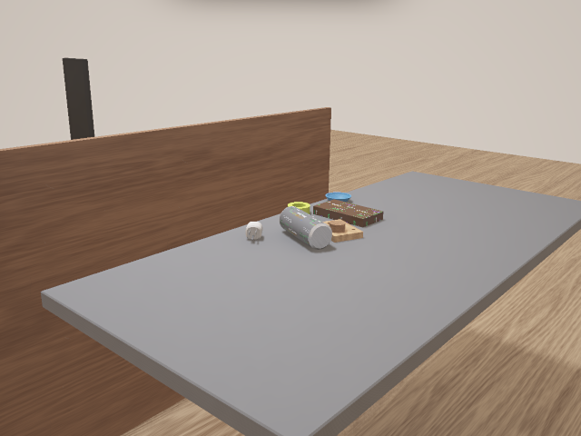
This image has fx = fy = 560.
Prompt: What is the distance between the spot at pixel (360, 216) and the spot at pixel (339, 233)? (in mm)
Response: around 110 mm

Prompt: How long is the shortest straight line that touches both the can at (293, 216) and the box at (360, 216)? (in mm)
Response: around 98 mm

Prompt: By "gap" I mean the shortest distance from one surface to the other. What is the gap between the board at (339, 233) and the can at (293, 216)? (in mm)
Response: around 21 mm

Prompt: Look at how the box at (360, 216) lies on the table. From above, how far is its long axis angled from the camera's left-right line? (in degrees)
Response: around 42 deg

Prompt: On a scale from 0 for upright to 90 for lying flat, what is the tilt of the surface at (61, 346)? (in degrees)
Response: around 0 deg

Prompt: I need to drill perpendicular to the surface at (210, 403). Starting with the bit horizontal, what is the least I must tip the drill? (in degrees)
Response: around 0 deg

